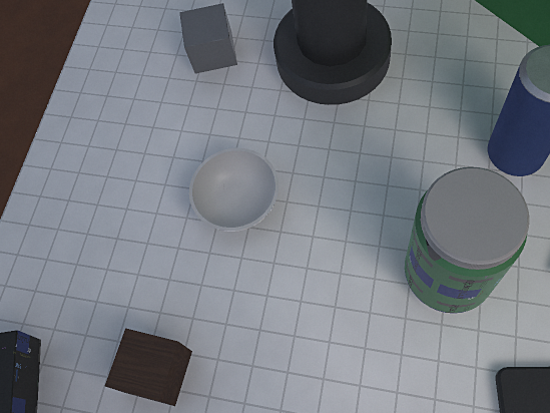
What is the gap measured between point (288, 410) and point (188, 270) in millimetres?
151

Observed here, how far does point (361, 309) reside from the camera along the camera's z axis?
1.739ft

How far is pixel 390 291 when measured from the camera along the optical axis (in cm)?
53.3

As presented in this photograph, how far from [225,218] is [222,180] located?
0.125 ft

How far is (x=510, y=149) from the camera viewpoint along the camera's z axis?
52.0 cm

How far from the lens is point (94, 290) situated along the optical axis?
0.567 metres

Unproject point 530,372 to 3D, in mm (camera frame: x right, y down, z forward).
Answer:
(202, 131, 482)

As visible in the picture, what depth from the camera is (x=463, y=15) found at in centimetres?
63.5

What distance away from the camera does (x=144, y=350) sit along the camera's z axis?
1.617ft

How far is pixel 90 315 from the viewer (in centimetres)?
55.8

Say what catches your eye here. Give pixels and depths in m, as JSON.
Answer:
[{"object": "cube", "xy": [149, 367], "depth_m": 0.487}, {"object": "block", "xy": [207, 38], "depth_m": 0.605}, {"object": "jar", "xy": [465, 239], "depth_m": 0.404}]

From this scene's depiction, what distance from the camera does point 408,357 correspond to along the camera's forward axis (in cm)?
51.0

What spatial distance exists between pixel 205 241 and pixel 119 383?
0.482 feet

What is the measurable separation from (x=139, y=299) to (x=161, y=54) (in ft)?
0.880

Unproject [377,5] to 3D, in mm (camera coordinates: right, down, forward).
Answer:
(111, -219, 654)
